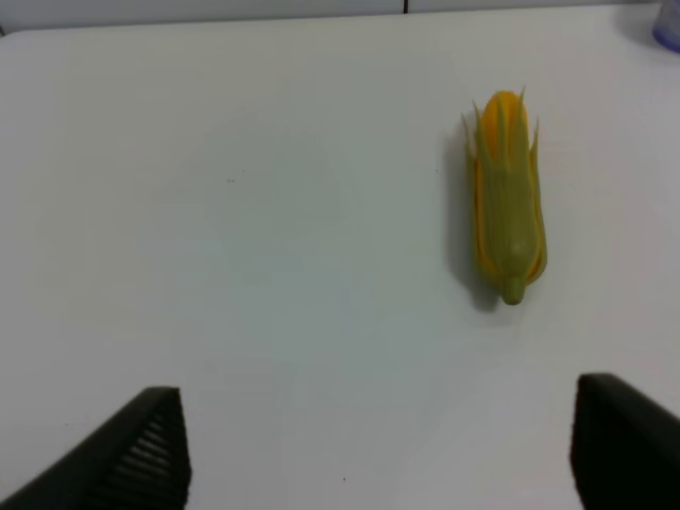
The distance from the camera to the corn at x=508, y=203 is 43.5 cm.
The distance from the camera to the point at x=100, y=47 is 61.4 cm.
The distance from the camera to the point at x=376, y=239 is 46.4 cm.
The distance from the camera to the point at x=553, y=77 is 58.4 cm.
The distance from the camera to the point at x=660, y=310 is 42.1 cm.
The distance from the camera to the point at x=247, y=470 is 35.6 cm.
